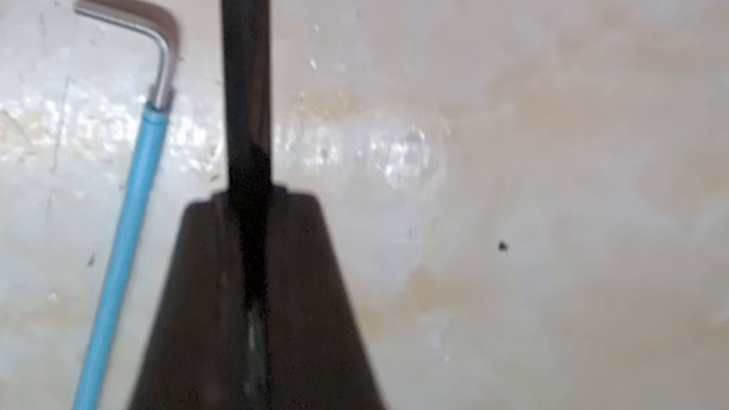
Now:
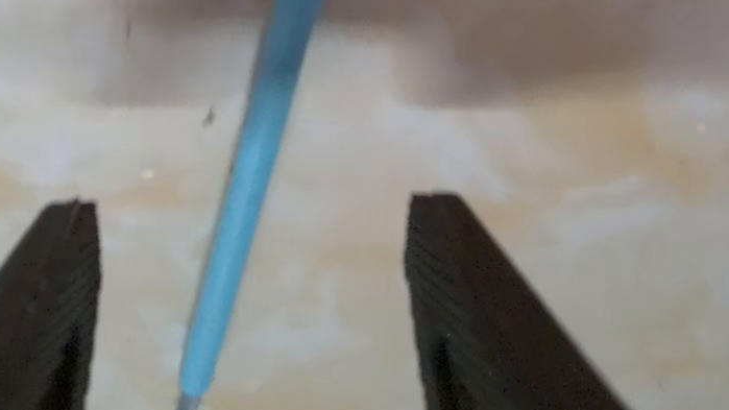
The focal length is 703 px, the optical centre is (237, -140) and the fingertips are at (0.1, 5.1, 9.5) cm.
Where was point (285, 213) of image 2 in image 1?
[131, 331]
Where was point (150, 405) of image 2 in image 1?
out of view
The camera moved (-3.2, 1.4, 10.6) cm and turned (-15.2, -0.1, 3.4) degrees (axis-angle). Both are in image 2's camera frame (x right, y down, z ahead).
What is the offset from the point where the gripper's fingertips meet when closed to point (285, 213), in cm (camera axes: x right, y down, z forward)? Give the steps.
In image 1: (131, 331)
Lens distortion: small
Without the rotation = (131, 331) rotated by (15.2, 0.1, -3.4) degrees = (165, 101)
Parallax in x = 165 - 285 = -120 px
Pixels from centre = 165 - 237 = -72 px
Depth = (focal length * move right - pixels from centre * move ahead) / parallax = (703 * (-3.2) - (-72) * 10.6) / (-120) = (-2249.6 - (-763.2)) / (-120) = -1486.4 / (-120) = 12.4 cm
Right of the camera: about 0.8 cm
Down from the camera: about 5.8 cm
From the fingertips = (right, down, depth) - fingertips = (0.8, 5.8, 12.4) - (0.1, 5.1, 9.5) = (0.7, 0.7, 2.9) cm
Between the fingers? no
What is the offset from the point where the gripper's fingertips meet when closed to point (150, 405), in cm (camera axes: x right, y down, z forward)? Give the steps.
In image 1: out of view, so can't triangulate
Depth: about 14.4 cm
Right of the camera: about -1.8 cm
Down from the camera: about 10.4 cm
From the fingertips = (right, down, depth) - fingertips = (-1.8, 10.4, 14.4) - (0.1, 5.1, 9.5) = (-1.9, 5.3, 4.9) cm
Between the fingers? no
